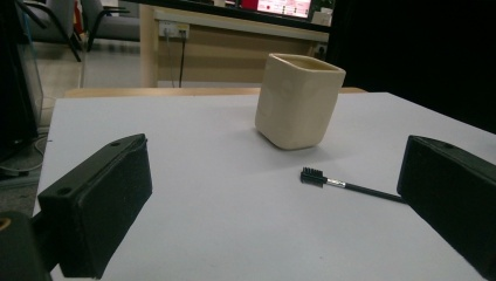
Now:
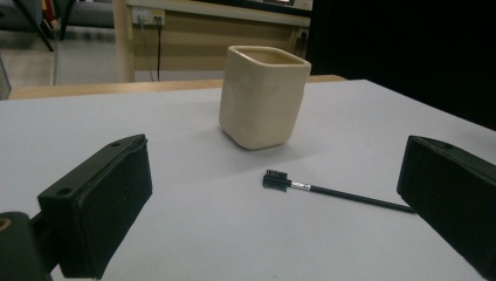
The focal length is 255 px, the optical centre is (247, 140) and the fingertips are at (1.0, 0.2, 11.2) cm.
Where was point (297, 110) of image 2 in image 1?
[331, 114]
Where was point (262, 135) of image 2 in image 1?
[298, 136]
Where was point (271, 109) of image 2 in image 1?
[309, 111]
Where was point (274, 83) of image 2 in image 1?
[312, 87]
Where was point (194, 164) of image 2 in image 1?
[235, 160]
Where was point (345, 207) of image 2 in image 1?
[378, 203]
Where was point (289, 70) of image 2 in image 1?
[327, 76]
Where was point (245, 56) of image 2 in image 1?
[286, 62]
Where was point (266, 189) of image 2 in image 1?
[303, 184]
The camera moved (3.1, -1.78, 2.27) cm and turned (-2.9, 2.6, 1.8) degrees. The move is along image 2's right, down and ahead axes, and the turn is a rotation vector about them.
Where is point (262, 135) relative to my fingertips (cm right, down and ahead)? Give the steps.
Match in image 1: (298, 136)
Lens distortion: small
With the camera's turn undone = (298, 136) rotated by (2.9, -2.6, -1.8) degrees = (286, 122)
Disparity in x = 286 − 262 = 24 px
Pixels from centre = 286 − 247 = 39 px
Depth = (focal length × move right − pixels from centre × move ahead) ÷ disparity = (255 × 3.1 − 39 × 2.27) ÷ 24 = (790.5 − 88.53) ÷ 24 = 701.97 ÷ 24 = 29.2 cm
Right of the camera = (x − centre x) × depth ÷ focal length = (262 − 247) × 29.2 ÷ 255 = 1.7 cm
Down from the camera = (y − centre y) × depth ÷ focal length = (135 − 140) × 29.2 ÷ 255 = -0.6 cm
Offset = (right, down, depth) − fingertips = (1.7, -0.6, 29.2) − (1.0, 0.2, 11.2) = (0.7, -0.8, 18.0) cm
Between the fingers? no
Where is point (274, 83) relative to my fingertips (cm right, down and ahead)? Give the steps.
Match in image 1: (312, 87)
Lens distortion: small
With the camera's turn undone = (312, 87) rotated by (2.9, -2.6, -1.8) degrees = (299, 72)
Disparity in x = 299 − 274 = 25 px
Pixels from centre = 299 − 247 = 52 px
Depth = (focal length × move right − pixels from centre × move ahead) ÷ disparity = (255 × 3.1 − 52 × 2.27) ÷ 25 = (790.5 − 118.04) ÷ 25 = 672.46 ÷ 25 = 26.9 cm
Right of the camera = (x − centre x) × depth ÷ focal length = (274 − 247) × 26.9 ÷ 255 = 2.8 cm
Down from the camera = (y − centre y) × depth ÷ focal length = (83 − 140) × 26.9 ÷ 255 = -6.0 cm
Offset = (right, down, depth) − fingertips = (2.8, -6.0, 26.9) − (1.0, 0.2, 11.2) = (1.8, -6.2, 15.7) cm
Between the fingers? no
